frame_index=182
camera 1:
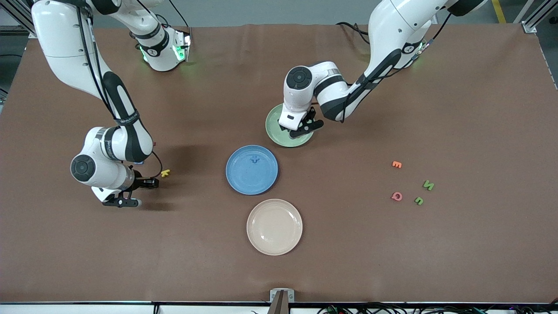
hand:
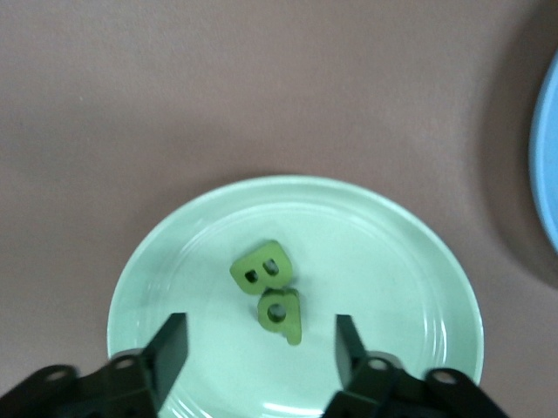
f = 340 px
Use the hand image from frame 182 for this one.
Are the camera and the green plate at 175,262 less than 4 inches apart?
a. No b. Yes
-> a
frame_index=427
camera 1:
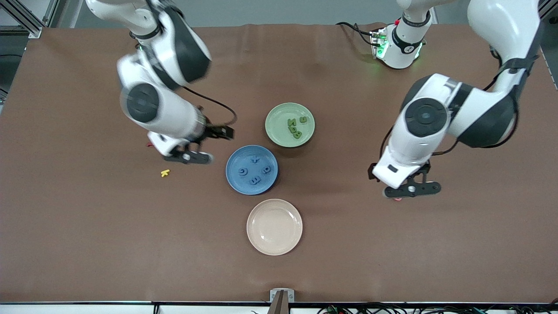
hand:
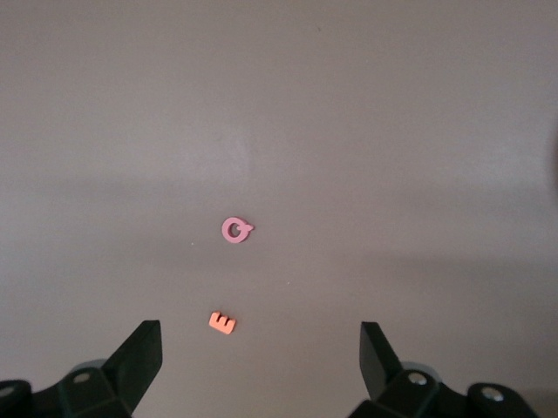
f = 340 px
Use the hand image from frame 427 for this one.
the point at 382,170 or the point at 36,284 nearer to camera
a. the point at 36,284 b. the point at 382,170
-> b
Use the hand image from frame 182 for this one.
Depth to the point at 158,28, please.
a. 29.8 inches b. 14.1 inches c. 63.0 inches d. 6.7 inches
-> d
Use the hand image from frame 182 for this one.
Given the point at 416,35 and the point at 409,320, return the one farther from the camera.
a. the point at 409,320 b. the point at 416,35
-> a
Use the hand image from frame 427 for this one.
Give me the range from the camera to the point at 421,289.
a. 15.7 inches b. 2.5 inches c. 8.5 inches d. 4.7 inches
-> a
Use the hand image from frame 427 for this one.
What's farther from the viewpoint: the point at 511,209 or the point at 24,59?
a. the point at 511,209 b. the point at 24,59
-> b
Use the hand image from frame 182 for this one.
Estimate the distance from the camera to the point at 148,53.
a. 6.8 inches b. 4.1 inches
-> a
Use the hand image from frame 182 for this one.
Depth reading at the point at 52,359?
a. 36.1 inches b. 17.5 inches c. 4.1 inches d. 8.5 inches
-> d
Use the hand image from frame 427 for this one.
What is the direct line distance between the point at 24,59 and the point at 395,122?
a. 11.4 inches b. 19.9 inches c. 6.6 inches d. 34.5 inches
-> b
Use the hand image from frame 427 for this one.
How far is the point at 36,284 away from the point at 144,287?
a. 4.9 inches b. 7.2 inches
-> b
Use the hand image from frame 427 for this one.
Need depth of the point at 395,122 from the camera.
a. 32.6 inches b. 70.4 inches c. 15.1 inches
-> c
